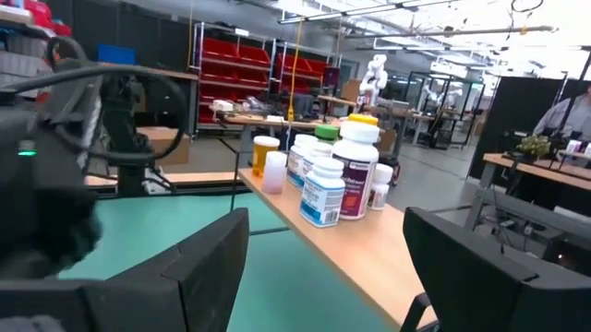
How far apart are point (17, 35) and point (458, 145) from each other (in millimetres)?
5946

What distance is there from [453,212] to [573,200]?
104.7 centimetres

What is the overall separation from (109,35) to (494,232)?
14.947 ft

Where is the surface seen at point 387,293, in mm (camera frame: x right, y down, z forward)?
(84, 118, 275)

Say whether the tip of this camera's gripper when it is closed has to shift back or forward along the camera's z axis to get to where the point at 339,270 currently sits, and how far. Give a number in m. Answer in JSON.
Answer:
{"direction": "forward", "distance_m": 0.196}

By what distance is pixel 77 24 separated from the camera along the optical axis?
323.2 centimetres

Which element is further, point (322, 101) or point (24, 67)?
point (322, 101)

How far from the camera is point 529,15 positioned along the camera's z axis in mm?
3843

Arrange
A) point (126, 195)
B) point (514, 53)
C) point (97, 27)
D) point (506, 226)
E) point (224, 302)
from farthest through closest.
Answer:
point (514, 53)
point (97, 27)
point (506, 226)
point (126, 195)
point (224, 302)

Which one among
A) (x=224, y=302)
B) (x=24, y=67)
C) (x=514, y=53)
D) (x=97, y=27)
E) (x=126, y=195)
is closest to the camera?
(x=224, y=302)

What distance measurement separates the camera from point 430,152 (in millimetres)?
5241

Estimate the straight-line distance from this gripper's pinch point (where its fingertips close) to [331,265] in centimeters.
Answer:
22.6

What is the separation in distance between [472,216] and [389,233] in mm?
2795

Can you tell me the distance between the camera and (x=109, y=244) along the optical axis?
498 millimetres

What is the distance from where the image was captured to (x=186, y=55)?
155.10 inches

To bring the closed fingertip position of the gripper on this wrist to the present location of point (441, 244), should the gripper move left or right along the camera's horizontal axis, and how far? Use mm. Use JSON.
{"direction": "right", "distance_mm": 29}

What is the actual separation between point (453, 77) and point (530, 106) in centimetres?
205.1

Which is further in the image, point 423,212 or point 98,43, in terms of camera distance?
point 98,43

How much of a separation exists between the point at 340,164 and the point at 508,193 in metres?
2.70

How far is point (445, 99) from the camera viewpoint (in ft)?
16.56

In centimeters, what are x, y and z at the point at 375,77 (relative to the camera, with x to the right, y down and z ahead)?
(90.3, -104.1, 341.6)

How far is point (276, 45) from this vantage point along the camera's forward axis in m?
4.57

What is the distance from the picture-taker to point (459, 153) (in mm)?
5252

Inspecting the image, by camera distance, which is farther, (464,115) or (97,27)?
(464,115)

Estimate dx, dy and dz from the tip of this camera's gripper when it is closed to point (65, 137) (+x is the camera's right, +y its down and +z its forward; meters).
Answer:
(-0.207, -0.044, 0.140)

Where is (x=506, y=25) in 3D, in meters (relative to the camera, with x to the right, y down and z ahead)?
(3.054, -2.073, 4.286)

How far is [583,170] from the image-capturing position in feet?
6.55
